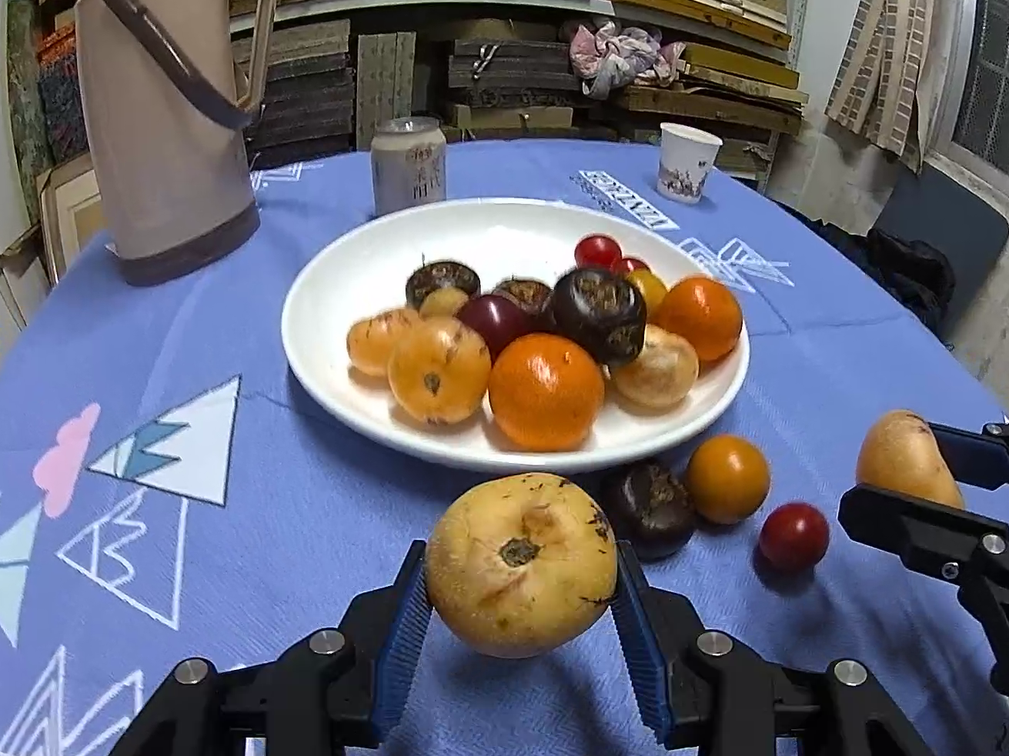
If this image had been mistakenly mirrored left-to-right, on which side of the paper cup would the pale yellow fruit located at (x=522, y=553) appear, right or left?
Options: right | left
right
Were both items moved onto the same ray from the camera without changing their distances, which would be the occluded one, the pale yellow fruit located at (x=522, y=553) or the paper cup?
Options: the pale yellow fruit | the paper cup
the paper cup
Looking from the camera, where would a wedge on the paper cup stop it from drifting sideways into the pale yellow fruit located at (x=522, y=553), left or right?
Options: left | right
left
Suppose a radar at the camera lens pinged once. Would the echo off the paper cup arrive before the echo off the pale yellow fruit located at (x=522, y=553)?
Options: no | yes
no
